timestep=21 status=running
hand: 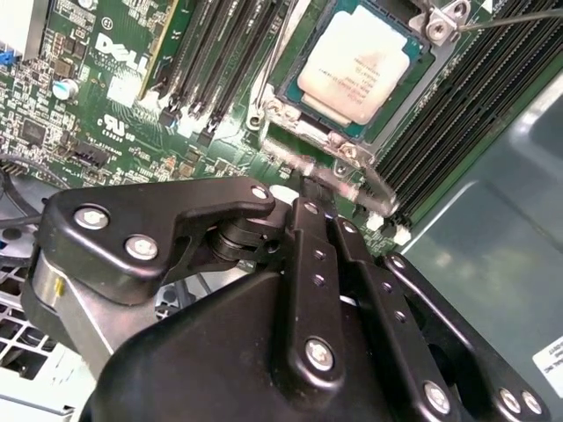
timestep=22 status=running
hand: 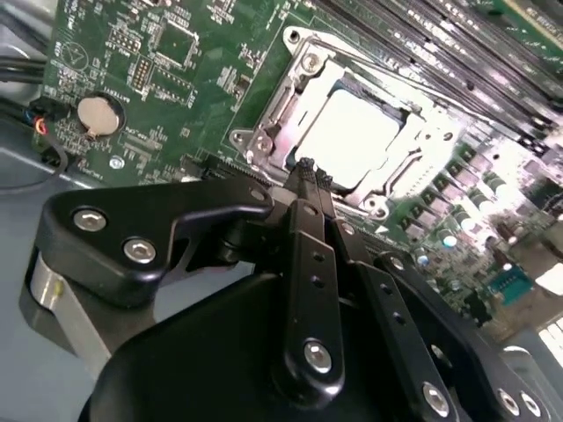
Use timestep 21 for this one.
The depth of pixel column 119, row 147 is 0.19 metres.
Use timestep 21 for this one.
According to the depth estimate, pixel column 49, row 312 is 0.08 metres from the camera.
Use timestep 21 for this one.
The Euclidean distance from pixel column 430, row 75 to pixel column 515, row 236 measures 0.09 metres.
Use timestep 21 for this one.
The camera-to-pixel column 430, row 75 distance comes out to 0.17 metres.
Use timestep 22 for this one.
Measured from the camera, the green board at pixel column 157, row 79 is 0.17 metres away.
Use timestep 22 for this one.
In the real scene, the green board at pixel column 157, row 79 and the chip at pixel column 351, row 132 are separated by 0.10 metres, point to point.
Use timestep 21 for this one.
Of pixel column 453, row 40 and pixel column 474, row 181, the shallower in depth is pixel column 453, row 40.
